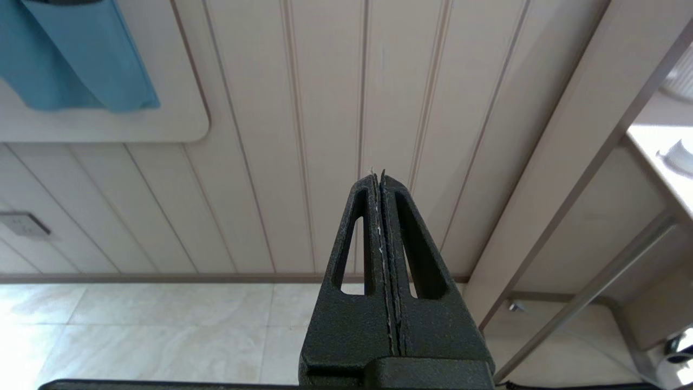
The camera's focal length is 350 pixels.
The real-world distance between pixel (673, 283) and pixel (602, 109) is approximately 688 millimeters.
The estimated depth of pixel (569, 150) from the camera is 570 millimeters.
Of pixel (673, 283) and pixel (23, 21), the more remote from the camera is pixel (673, 283).
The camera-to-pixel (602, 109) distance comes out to 494 millimeters.
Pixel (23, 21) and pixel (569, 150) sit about 828 millimeters from each other.
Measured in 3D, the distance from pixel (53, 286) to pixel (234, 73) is 989 millimeters.
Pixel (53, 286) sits 1085 millimeters from the camera.
